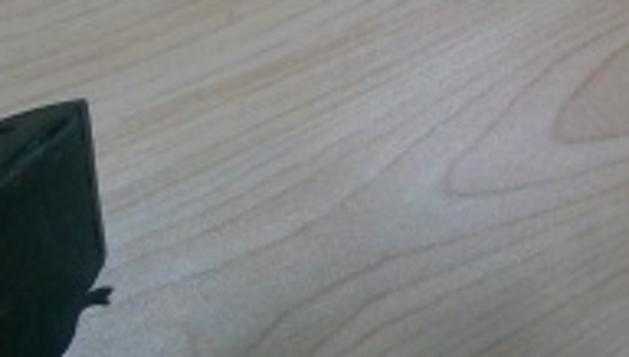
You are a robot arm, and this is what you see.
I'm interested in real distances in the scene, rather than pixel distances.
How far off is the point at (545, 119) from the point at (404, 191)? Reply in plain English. Measured point to point, the point at (404, 191) and the point at (545, 119) are 3.7 cm apart.
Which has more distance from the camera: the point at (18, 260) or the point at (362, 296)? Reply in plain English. In this photo, of the point at (362, 296) and the point at (18, 260), the more distant one is the point at (362, 296).
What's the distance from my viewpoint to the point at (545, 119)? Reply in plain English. Judging by eye, the point at (545, 119) is 14.8 cm from the camera.
